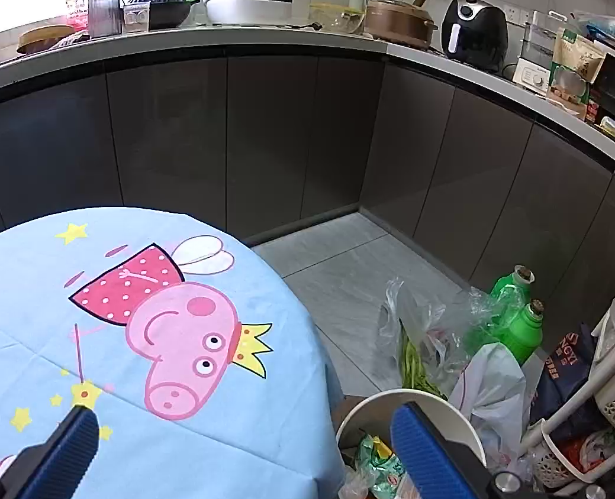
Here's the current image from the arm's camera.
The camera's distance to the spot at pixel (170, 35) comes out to 75.5 centimetres.
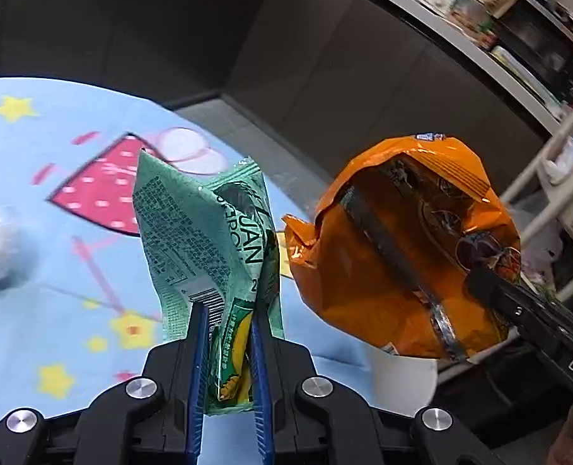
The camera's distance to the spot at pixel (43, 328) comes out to 21.0 centimetres.
